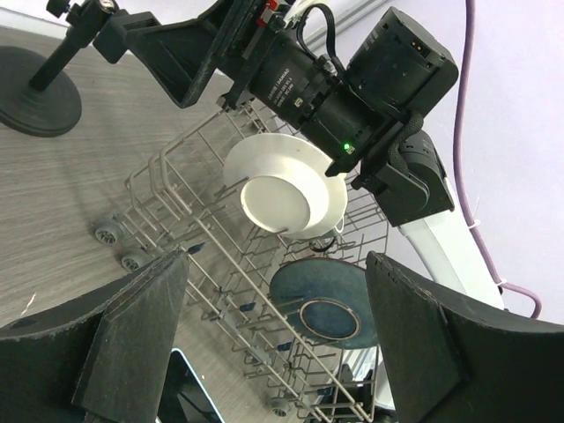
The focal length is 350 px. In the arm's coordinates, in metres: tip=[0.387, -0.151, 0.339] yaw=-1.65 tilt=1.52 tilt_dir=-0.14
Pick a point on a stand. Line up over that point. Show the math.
Stand: pixel (40, 97)
Spot straight below the gripper: (5, 361)
Error right in the image ~ -0.084 m, after correcting for the viewing angle (in raw pixels, the point is right of the landing spot)
Error up in the image ~ 0.276 m
Image right, in the arm's axes = (cos(yaw), sin(yaw)) = (cos(-1.65), sin(-1.65)) = (-0.079, -0.997)
Image up, in the arm's axes = (-sin(yaw), cos(yaw)) = (0.997, -0.079)
Move = error right * image right + error up * image up = -0.084 * (-0.079, -0.997) + 0.276 * (0.997, -0.079) = (0.282, 0.062) m
Target = tip + move = (0.387, -0.151) + (0.282, 0.062) = (0.669, -0.089) m
Length of the move = sqrt(0.282**2 + 0.062**2) = 0.289 m
Lined up before the move (within 0.02 m)? 0.289 >= 0.02, so no
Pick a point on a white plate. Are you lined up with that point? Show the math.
White plate: pixel (249, 159)
Spot straight below the gripper: (5, 361)
Error right in the image ~ 0.162 m
Error up in the image ~ 0.292 m
Image right, in the arm's axes = (cos(yaw), sin(yaw)) = (cos(-1.65), sin(-1.65)) = (-0.079, -0.997)
Image up, in the arm's axes = (-sin(yaw), cos(yaw)) = (0.997, -0.079)
Move = error right * image right + error up * image up = 0.162 * (-0.079, -0.997) + 0.292 * (0.997, -0.079) = (0.278, -0.185) m
Target = tip + move = (0.387, -0.151) + (0.278, -0.185) = (0.665, -0.336) m
Length of the move = sqrt(0.278**2 + (-0.185)**2) = 0.334 m
Lined up (within 0.02 m)? 0.334 >= 0.02, so no
